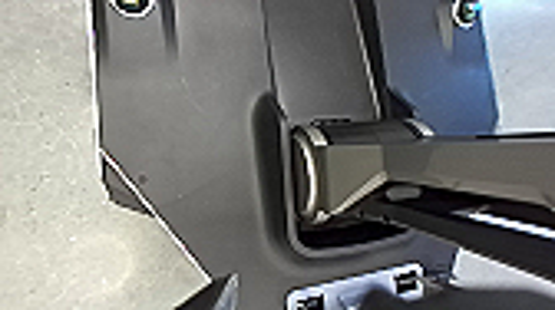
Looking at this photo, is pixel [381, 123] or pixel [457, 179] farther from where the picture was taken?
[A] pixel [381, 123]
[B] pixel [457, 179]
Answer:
A
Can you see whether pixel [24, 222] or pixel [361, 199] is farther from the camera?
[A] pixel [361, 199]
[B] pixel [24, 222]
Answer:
B
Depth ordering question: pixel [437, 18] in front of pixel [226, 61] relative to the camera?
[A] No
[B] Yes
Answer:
A
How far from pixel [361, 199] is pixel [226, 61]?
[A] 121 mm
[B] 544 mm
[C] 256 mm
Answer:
C
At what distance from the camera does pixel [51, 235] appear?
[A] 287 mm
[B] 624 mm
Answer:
B
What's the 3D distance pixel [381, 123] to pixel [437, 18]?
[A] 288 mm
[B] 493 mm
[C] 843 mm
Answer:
A
